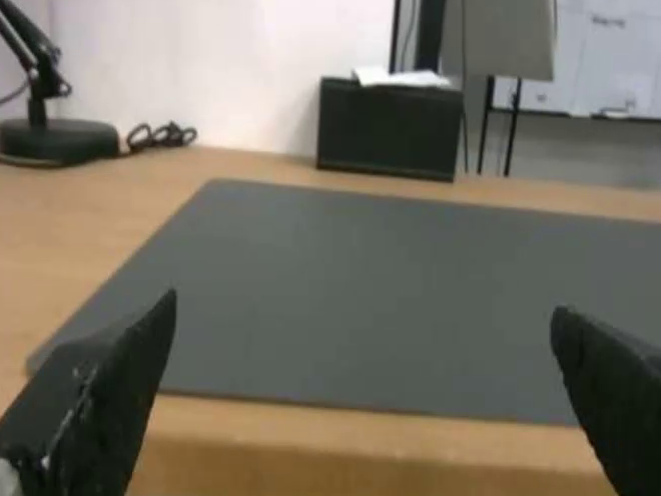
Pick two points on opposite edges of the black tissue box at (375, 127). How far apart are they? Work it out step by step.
Actual span ≈ 19.0 cm
Opposite edges: (320, 122), (457, 136)
Span in the image = √((457 - 320)² + (136 - 122)²) = 138 px
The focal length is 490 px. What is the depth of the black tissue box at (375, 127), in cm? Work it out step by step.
Depth = focal length × actual span / span in the image = 490 × 19.0 / 138 = 67.5 cm
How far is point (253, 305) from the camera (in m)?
0.271
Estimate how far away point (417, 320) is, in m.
0.276
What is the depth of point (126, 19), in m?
0.739
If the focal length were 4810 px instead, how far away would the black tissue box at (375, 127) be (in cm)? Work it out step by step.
Depth = focal length × actual span / span in the image = 4810 × 19.0 / 138 = 662.2 cm
